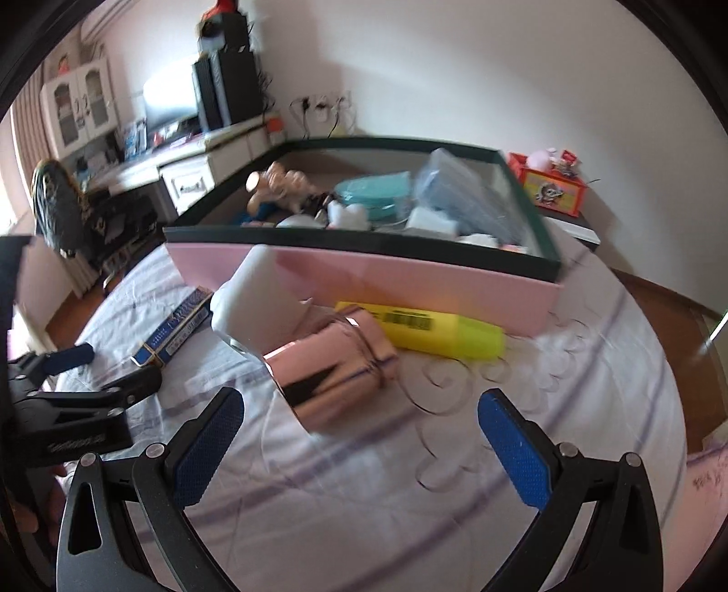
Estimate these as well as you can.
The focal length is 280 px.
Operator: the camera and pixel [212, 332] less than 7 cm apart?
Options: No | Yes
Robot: No
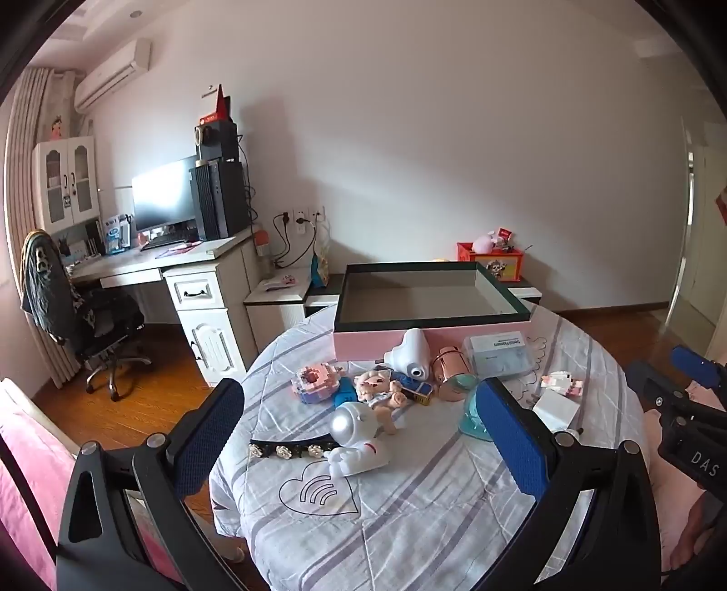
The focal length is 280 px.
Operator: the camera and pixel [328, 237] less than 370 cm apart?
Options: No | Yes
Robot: Yes
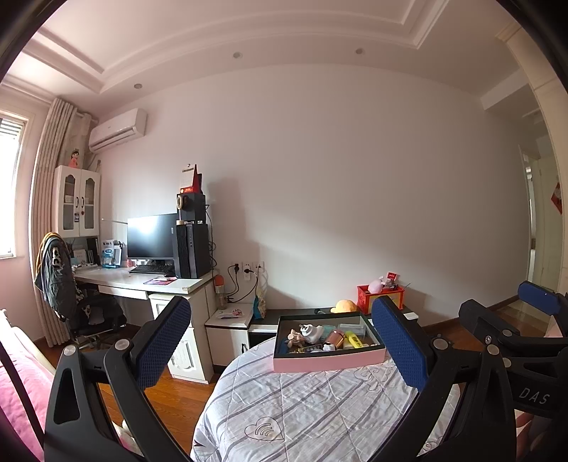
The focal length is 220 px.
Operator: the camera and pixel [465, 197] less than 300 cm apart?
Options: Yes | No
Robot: Yes
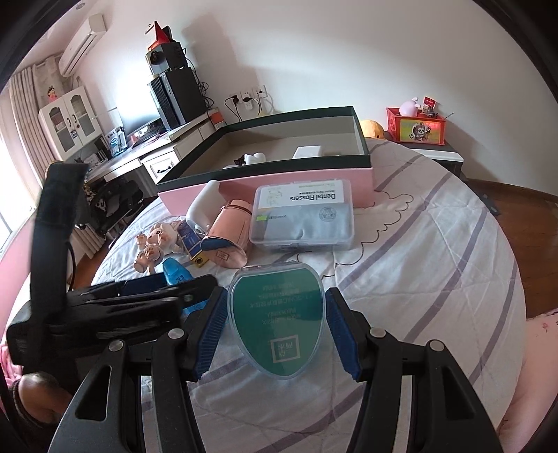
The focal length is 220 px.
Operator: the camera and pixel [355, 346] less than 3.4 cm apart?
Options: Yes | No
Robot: No
